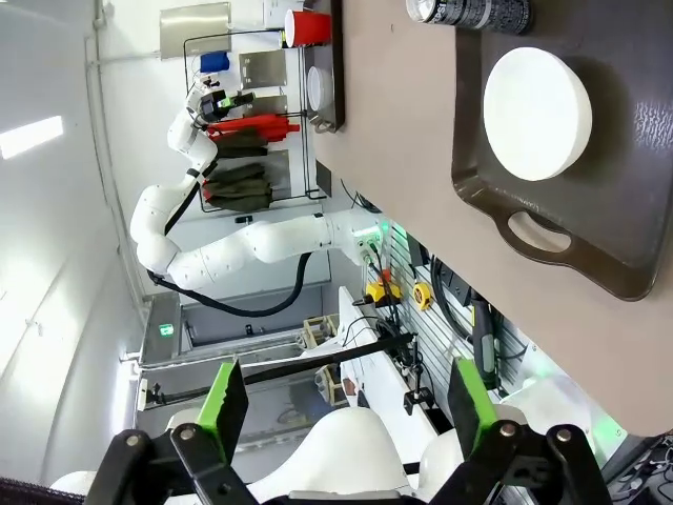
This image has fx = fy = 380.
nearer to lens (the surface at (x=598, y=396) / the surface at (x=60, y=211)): the surface at (x=598, y=396)
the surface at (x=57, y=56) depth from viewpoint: 234.1 centimeters
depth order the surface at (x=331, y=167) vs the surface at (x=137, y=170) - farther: the surface at (x=137, y=170)
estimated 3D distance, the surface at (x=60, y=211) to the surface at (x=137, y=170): 122.7 centimeters
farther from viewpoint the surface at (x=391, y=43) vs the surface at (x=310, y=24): the surface at (x=310, y=24)
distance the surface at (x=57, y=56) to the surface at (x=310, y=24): 316.4 centimeters
